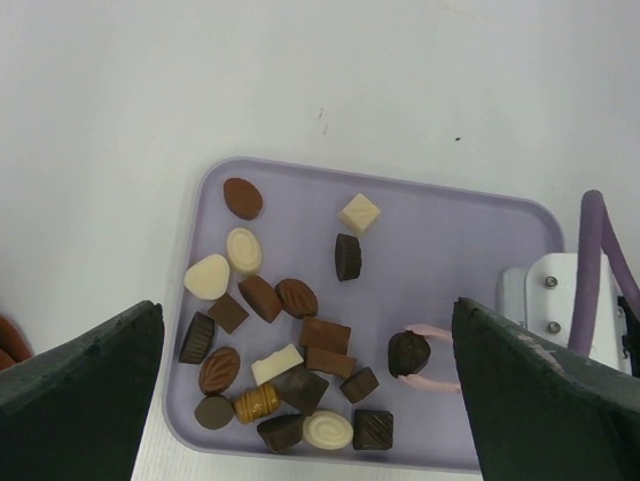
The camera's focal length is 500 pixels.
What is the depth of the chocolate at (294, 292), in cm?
36.6
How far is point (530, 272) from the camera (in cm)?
21.5
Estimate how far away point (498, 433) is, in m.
0.112
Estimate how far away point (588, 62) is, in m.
0.505
